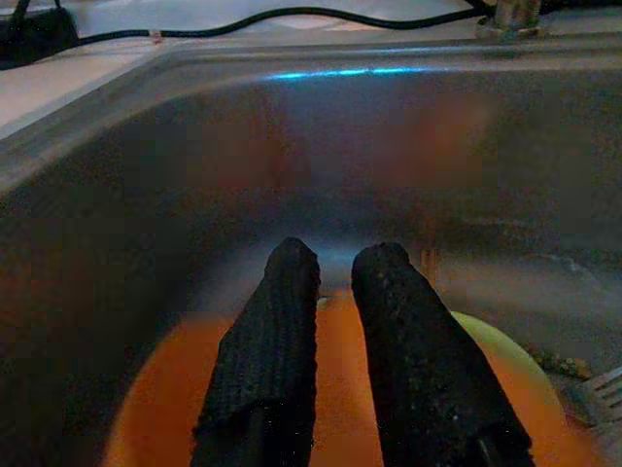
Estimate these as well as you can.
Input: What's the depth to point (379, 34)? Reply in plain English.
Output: Maybe 30.0 centimetres.
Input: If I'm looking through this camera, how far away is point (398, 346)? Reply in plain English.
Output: That's 6.7 centimetres.
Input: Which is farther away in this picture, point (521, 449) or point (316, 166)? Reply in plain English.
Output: Probably point (316, 166).
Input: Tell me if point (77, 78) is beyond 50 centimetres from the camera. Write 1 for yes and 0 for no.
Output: 0
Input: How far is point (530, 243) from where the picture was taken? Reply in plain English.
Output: I'd estimate 30.4 centimetres.
